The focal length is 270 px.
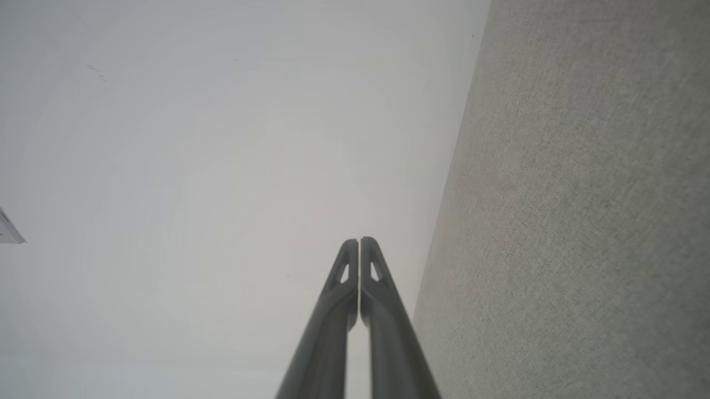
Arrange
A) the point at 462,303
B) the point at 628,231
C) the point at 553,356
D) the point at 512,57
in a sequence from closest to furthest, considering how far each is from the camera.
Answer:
the point at 628,231 → the point at 553,356 → the point at 512,57 → the point at 462,303

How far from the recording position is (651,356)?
0.385 ft

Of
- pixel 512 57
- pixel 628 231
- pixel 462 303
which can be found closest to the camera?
pixel 628 231

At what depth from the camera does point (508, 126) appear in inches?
9.27

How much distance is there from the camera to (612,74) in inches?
5.44

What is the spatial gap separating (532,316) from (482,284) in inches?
2.80

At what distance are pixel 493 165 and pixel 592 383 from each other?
6.92 inches

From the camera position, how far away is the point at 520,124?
0.219 metres

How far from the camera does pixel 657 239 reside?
0.116 m

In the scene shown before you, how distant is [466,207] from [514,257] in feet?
0.341

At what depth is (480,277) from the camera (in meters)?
0.271

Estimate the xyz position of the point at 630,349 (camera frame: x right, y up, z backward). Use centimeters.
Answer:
(13.4, -7.4, -12.7)

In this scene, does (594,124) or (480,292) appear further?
(480,292)

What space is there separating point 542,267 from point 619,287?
5.4cm

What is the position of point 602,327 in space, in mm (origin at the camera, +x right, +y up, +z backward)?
(132, -69, -142)

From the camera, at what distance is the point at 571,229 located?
0.163m

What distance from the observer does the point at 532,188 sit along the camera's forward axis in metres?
0.200

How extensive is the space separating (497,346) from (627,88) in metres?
0.214

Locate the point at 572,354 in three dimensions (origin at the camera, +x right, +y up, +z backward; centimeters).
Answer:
(13.1, -9.4, -16.0)

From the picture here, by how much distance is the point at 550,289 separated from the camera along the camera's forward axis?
0.587 feet

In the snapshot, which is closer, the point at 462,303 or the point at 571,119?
the point at 571,119

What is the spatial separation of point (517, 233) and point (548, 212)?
1.49 inches
